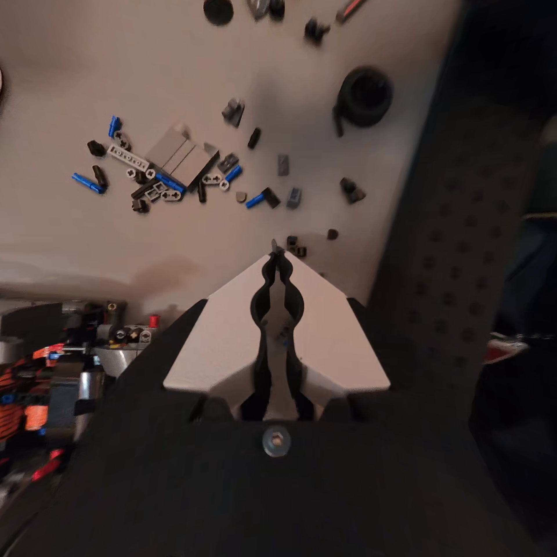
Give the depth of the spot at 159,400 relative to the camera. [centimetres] 6.0 centimetres
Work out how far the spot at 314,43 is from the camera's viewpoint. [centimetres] 20.1 centimetres
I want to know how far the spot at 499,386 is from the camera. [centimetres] 31.2 centimetres
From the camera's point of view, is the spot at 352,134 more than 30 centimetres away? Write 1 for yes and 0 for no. 0
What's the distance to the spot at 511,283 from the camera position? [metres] 0.298 metres
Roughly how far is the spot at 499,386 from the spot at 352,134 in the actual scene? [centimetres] 37.2 centimetres
